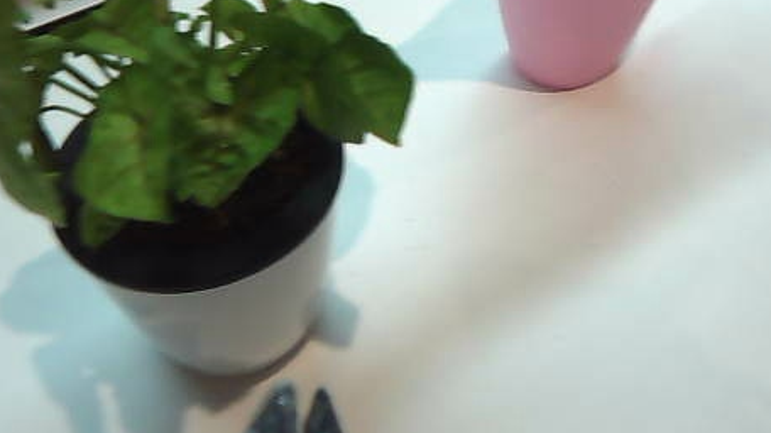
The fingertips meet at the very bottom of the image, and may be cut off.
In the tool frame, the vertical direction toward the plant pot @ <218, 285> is down.
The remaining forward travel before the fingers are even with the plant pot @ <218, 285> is 170 millimeters.
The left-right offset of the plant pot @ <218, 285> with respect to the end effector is 56 millimeters to the left.
